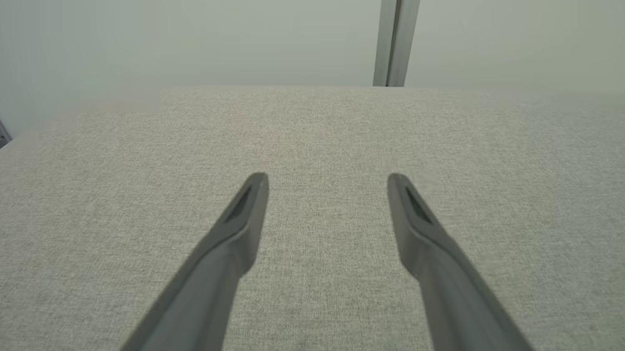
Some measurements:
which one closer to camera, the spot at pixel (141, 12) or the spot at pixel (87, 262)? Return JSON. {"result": "spot at pixel (87, 262)"}
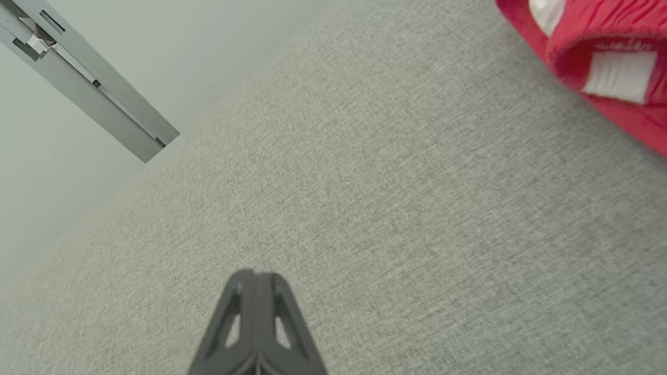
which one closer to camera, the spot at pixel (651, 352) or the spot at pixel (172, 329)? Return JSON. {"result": "spot at pixel (651, 352)"}
